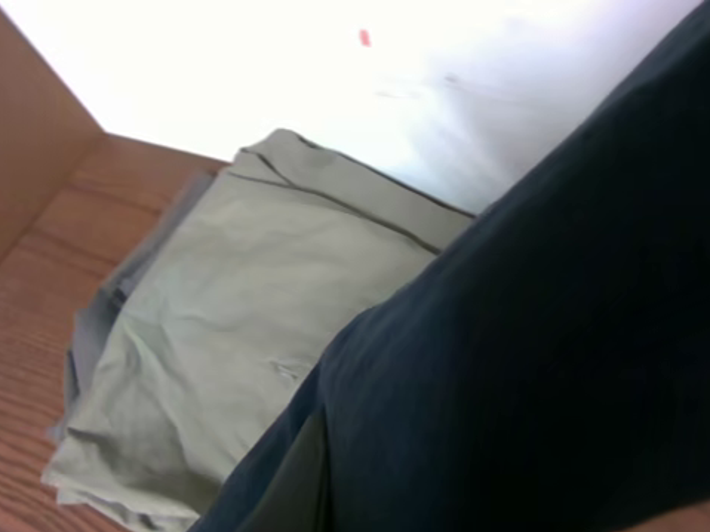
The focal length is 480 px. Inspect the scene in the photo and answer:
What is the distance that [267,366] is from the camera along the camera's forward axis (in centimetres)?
32.0

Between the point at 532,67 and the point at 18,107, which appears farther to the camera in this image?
the point at 18,107

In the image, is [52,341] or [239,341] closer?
[239,341]

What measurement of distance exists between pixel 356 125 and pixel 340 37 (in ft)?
0.23

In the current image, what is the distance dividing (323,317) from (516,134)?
0.17 meters

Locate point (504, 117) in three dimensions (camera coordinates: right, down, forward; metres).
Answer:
(0.089, -0.088, 0.285)

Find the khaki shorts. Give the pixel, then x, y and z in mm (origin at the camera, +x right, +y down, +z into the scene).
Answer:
(245, 320), at (-76, 38, 333)

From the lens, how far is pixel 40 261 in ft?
1.51

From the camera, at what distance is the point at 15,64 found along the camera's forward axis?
1.413 feet

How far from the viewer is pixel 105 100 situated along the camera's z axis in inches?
18.61

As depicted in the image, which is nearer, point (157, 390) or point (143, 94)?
point (157, 390)

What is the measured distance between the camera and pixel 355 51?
29.0 centimetres

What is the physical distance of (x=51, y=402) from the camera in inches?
15.24

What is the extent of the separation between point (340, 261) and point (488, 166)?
11.9 cm

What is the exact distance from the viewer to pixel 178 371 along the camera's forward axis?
1.070 feet

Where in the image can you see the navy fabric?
[586,297]

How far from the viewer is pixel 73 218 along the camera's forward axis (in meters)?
0.48

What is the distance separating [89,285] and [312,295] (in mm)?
240

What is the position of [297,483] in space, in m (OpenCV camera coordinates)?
(-0.008, 0.030, 0.066)
